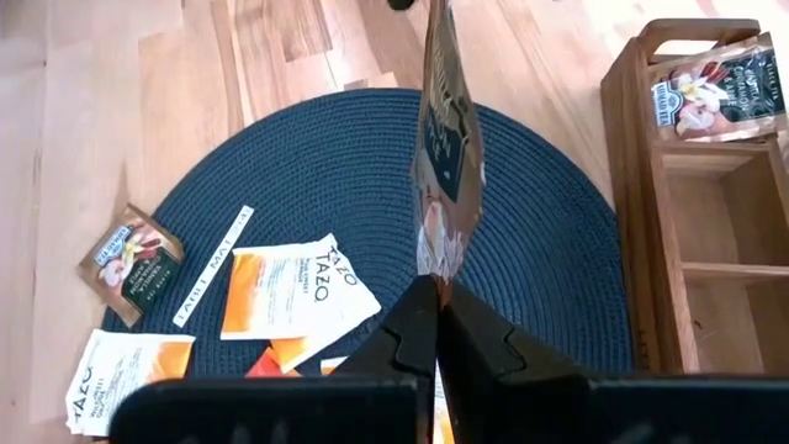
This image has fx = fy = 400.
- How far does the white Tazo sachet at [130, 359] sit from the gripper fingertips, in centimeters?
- Around 26.1 cm to the white Tazo sachet at [130, 359].
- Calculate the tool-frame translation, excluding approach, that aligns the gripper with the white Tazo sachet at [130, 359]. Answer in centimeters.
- The sideways and vertical offset from the gripper's axis to the white Tazo sachet at [130, 359] is 19.4 cm to the left and 12.5 cm down.
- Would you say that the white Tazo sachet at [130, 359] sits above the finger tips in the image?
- No.
